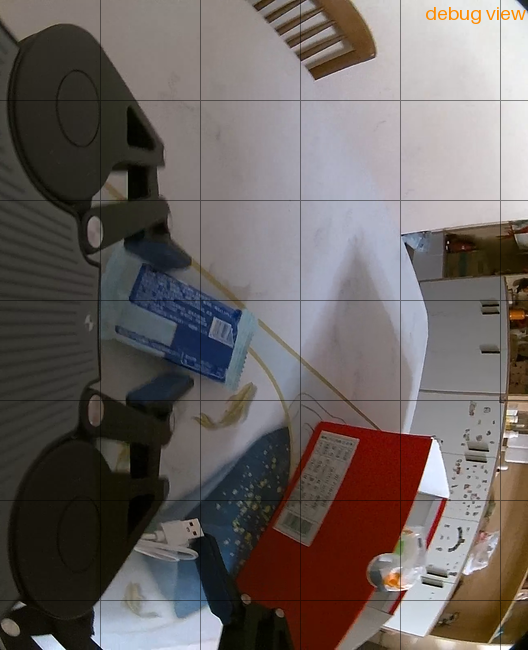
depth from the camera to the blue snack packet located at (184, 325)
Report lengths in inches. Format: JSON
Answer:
{"estimate_in": 5.5}
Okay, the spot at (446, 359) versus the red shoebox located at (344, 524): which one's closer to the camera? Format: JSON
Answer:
{"estimate": "red shoebox located at (344, 524)"}
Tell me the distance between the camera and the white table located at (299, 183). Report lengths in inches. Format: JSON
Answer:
{"estimate_in": 9.4}
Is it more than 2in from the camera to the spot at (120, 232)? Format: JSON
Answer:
{"estimate": true}
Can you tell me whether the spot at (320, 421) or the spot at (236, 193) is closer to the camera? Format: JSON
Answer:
{"estimate": "spot at (236, 193)"}
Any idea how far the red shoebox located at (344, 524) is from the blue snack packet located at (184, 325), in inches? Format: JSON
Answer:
{"estimate_in": 6.9}
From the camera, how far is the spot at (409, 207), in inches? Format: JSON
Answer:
{"estimate_in": 37.4}
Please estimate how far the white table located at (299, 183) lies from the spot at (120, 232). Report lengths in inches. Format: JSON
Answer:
{"estimate_in": 8.2}
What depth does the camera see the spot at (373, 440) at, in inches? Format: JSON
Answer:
{"estimate_in": 8.2}
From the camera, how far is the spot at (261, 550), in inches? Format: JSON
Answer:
{"estimate_in": 7.6}
